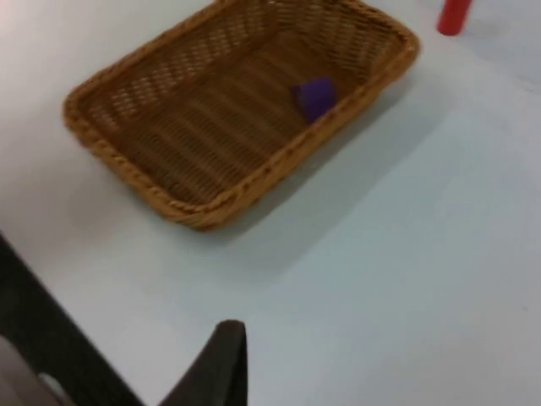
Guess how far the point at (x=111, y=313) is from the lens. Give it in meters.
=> 0.400 meters or so.
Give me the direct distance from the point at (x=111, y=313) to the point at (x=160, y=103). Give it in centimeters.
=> Around 21.7 centimeters.
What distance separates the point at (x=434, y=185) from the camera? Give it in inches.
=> Around 18.3 inches.
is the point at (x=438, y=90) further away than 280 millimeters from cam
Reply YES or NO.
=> YES
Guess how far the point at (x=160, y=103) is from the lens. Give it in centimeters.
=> 51.0 centimeters from the camera.
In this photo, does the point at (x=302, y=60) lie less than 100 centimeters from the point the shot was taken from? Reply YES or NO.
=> YES
